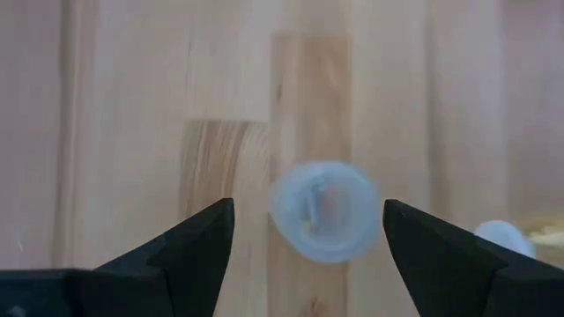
Prompt: I need to know whether the white cap at (498, 232) is less than 0.077 m from the hand's fingertips. Answer yes or no.
Response: no

